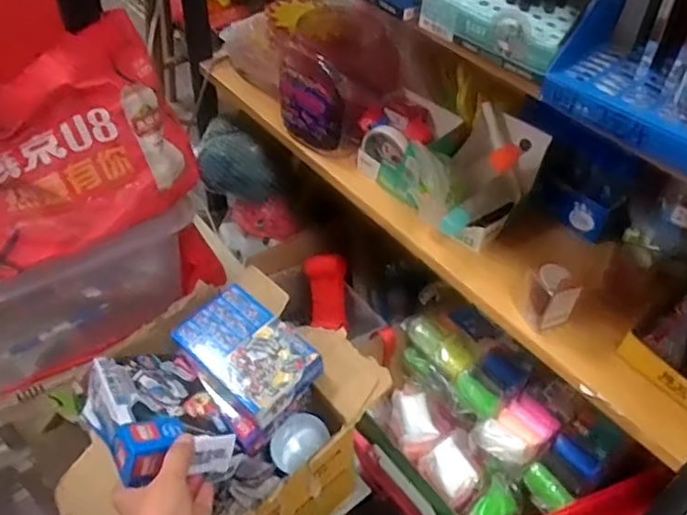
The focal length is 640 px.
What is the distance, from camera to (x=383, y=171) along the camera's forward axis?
81.9 cm

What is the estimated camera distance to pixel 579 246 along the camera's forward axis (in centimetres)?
77.0

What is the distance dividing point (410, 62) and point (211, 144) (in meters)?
0.340

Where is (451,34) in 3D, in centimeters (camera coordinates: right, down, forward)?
(9.4, -19.5, 55.9)

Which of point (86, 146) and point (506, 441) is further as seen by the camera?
point (506, 441)

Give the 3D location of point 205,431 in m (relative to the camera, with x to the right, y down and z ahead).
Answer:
(-0.124, 0.158, 0.585)

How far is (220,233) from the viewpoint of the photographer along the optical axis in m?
1.125

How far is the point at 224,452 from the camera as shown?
1.955 feet

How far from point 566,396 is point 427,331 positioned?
214 millimetres

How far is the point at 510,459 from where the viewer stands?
74.9cm

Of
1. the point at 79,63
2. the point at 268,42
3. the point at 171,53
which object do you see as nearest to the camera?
the point at 79,63

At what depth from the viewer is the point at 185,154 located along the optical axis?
749 mm

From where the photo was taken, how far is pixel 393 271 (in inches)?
41.87

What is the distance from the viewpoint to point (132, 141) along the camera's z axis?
2.237 feet

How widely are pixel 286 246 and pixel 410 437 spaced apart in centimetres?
40.9

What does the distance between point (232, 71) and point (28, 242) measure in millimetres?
436

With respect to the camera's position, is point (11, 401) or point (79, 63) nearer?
point (79, 63)

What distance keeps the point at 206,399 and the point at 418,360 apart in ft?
1.336

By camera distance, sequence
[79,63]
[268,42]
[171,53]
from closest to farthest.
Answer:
1. [79,63]
2. [268,42]
3. [171,53]

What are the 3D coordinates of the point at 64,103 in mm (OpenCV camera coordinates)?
(-276, -153, 647)

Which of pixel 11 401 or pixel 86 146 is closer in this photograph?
pixel 86 146

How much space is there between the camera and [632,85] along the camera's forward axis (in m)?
0.499

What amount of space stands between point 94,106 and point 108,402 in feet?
0.969
